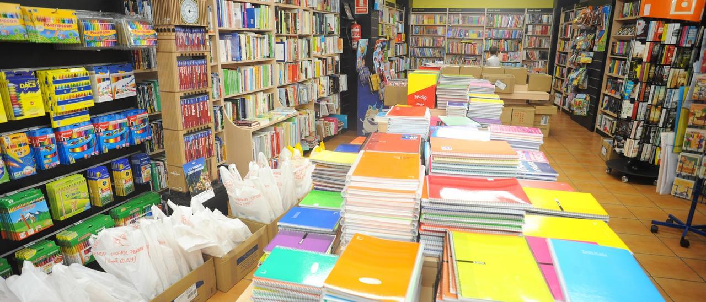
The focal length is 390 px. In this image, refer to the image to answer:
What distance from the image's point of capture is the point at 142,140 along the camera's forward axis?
3.25m

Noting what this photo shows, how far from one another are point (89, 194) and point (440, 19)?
10.5 metres

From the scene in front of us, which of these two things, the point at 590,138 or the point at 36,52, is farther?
the point at 590,138

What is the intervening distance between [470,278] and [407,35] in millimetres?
11287

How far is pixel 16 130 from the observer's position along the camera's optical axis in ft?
8.23

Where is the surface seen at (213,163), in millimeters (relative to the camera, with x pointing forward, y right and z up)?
(3725, -1324, -123)

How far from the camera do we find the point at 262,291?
3.91ft

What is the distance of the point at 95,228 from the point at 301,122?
3192 mm

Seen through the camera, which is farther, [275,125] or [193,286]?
[275,125]

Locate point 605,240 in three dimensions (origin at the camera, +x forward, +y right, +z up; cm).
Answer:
(139, 89, -32)

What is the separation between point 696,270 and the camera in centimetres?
312

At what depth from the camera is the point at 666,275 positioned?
3.04 meters

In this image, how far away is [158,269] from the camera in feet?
7.30

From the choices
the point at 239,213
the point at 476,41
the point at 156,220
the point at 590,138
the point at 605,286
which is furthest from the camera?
the point at 476,41

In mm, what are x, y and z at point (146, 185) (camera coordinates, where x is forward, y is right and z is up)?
(3494, -1838, -308)

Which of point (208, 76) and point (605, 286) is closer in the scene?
point (605, 286)

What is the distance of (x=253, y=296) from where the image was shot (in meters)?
1.21

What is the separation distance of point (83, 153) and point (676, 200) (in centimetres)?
589

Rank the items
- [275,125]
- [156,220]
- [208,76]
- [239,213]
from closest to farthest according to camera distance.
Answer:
[156,220]
[239,213]
[208,76]
[275,125]

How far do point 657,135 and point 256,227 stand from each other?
4738 millimetres

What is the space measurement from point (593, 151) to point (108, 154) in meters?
6.75

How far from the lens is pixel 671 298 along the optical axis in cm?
275

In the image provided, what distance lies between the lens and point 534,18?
426 inches
